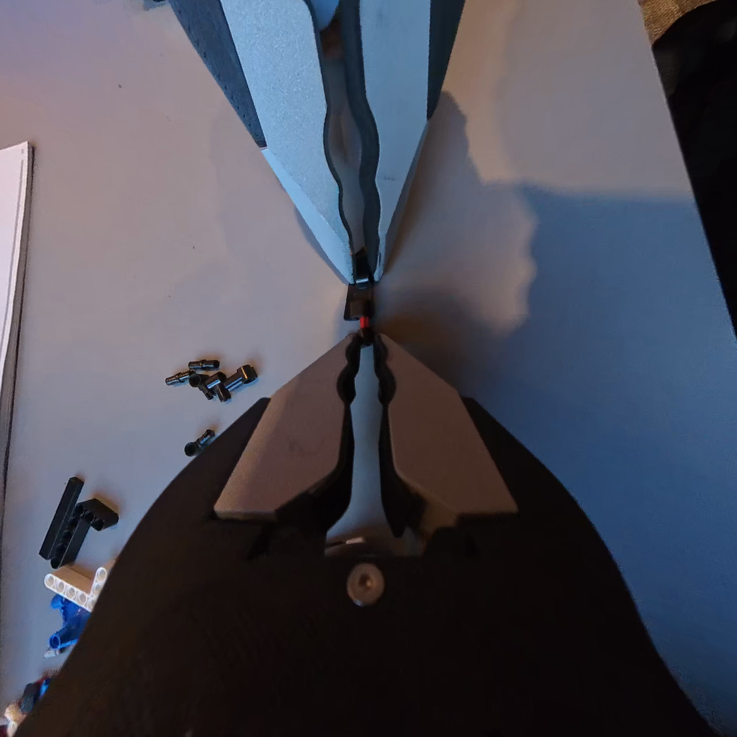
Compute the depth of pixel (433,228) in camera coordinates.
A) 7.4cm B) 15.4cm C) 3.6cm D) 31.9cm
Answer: B
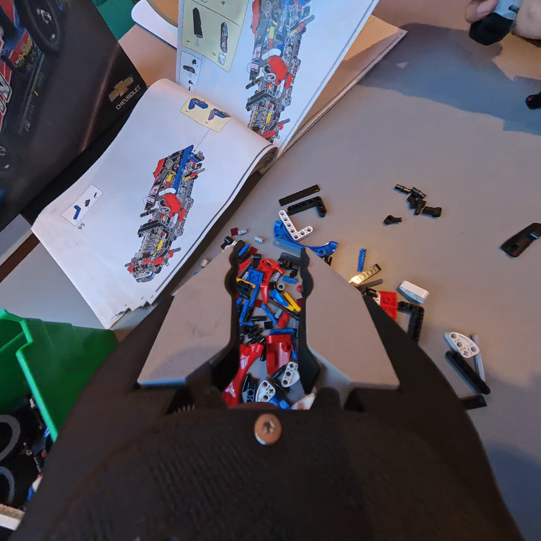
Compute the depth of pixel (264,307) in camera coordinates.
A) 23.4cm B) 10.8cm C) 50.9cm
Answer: A
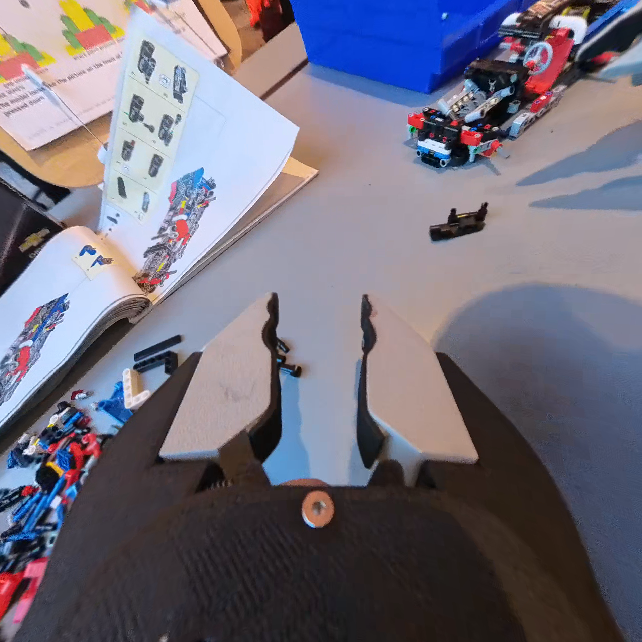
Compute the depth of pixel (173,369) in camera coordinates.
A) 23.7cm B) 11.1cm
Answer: A
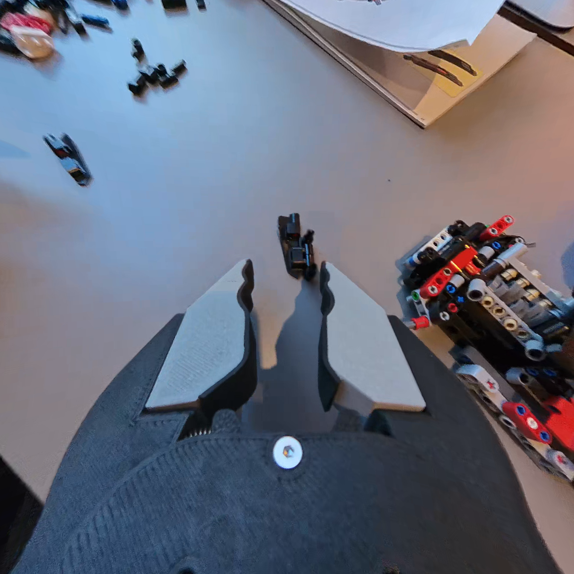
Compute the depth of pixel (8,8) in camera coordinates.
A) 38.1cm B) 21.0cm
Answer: B
